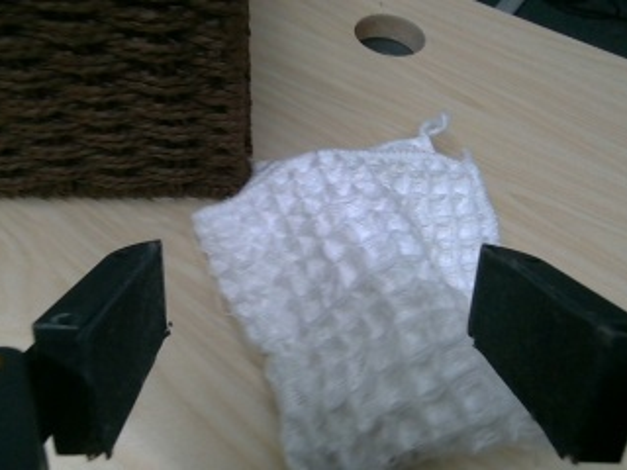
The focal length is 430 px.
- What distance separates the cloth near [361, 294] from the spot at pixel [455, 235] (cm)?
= 6.1
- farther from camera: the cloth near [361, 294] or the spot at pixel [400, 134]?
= spot at pixel [400, 134]
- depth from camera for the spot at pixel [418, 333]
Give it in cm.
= 15.4
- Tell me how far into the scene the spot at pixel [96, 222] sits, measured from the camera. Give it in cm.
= 19.4
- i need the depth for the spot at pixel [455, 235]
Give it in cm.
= 19.7
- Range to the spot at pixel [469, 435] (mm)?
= 149
